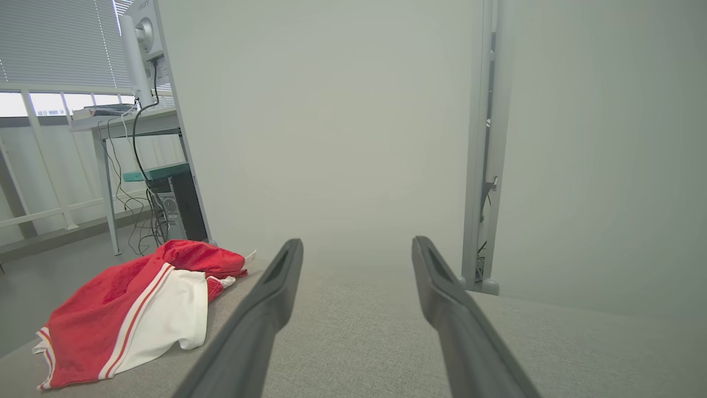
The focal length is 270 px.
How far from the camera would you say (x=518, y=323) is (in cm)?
33.9

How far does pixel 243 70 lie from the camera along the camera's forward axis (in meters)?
0.794

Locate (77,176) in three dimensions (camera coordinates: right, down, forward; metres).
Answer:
(-2.237, -0.180, 2.138)

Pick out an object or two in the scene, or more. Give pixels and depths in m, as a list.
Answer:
- garment (138, 310): 0.344 m

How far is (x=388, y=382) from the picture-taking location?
0.261 metres

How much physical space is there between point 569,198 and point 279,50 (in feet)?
2.527

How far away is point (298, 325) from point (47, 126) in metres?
2.841

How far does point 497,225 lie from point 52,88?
294.9 cm

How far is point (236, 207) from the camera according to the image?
969 millimetres

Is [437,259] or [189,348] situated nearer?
[437,259]

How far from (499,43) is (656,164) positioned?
14.05 inches

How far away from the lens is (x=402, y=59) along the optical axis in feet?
1.981

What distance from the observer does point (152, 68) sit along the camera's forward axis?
3.463 feet

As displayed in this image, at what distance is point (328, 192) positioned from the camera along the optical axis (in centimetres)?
78.4

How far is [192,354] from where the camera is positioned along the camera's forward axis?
0.318 m

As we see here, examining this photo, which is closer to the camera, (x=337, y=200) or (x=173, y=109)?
(x=337, y=200)

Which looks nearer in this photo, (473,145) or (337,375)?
(337,375)

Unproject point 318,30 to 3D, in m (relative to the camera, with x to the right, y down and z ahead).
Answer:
(-0.083, -0.413, 0.665)
